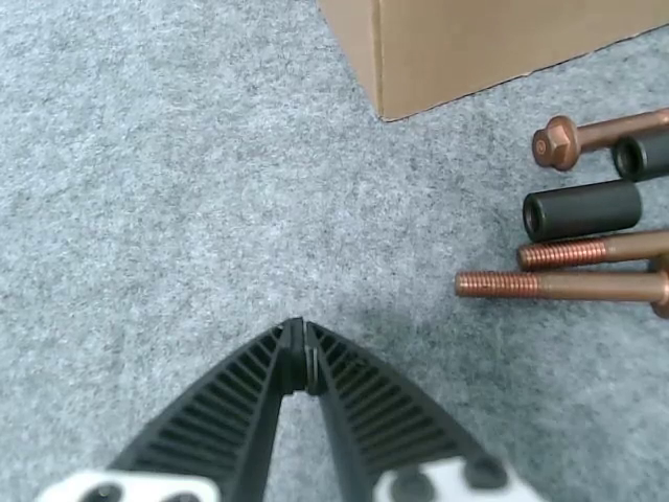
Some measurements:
- Distance of the sleeve at (582,209) from the lens? Roughly is fine.
- Roughly 163mm.
- Looking at this photo, is the point at (441,50) or the point at (142,197) farther from where the picture was taken?
- The point at (142,197) is farther.
- Less than 130mm between the lens and the point at (285,81)? Return a boolean.
- false
- Tell me the distance between the bolt at (554,283) and the sleeve at (582,209). Roughly is fine.
- It's about 28mm.
